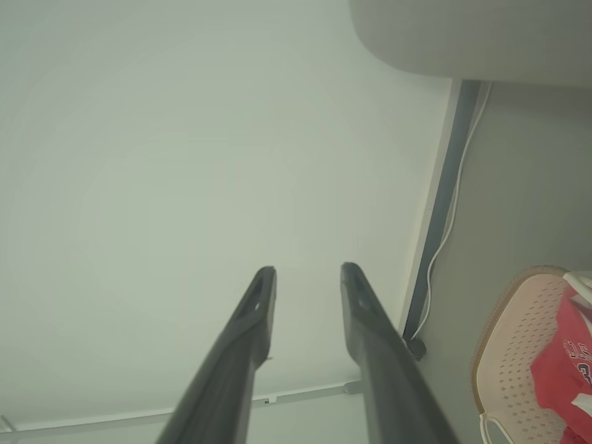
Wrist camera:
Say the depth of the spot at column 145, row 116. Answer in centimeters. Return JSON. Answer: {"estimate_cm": 58.9}
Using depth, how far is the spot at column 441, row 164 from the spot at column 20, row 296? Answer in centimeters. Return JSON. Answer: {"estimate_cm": 102.3}
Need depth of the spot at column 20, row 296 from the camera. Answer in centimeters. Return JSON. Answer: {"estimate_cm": 68.6}
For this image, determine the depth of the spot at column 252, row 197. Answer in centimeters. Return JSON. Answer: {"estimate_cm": 68.2}
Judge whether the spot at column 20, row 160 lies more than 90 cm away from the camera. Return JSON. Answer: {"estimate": false}
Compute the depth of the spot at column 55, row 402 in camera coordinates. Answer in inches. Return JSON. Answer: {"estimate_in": 32.3}
